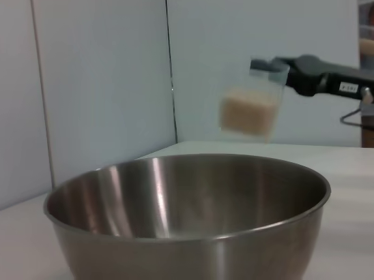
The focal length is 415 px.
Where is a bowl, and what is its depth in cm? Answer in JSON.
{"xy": [190, 214], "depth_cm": 43.1}
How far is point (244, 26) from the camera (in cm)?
88.3
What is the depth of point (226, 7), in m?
0.895
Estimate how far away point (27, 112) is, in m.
0.632
